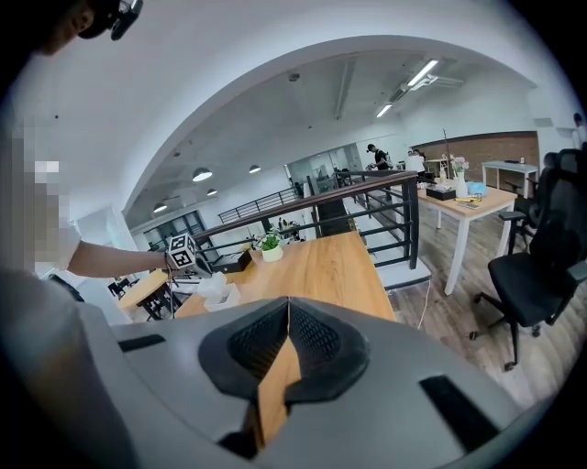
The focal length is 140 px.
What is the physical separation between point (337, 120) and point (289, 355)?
671.5cm

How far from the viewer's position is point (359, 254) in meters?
0.611

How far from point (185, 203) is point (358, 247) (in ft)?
22.530

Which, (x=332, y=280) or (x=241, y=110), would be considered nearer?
(x=332, y=280)

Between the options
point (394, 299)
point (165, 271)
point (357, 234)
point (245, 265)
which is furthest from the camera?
point (394, 299)

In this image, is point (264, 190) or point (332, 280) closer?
point (332, 280)

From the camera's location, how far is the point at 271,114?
3573 mm

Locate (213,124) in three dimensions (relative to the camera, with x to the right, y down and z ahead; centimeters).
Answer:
(-214.5, -293.8, 294.8)

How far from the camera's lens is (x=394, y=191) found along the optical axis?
1266 millimetres

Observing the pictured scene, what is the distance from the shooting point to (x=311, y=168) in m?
6.311

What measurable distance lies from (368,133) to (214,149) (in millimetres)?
6192

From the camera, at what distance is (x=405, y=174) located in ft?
2.721

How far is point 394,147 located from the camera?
15.491ft

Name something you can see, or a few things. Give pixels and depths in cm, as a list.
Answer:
- white open container (229, 298): 52.6 cm
- packet (212, 284): 48.5 cm

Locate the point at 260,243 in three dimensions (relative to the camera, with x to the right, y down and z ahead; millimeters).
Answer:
(-177, 71, 792)

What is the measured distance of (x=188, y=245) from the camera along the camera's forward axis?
38.2 centimetres

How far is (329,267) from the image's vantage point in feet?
1.994

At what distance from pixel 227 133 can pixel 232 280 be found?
4819mm
